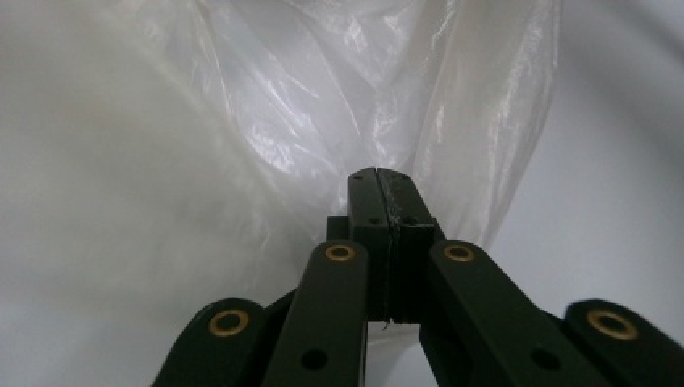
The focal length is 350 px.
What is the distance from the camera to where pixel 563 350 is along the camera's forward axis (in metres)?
0.050

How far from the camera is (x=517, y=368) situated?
0.048 meters
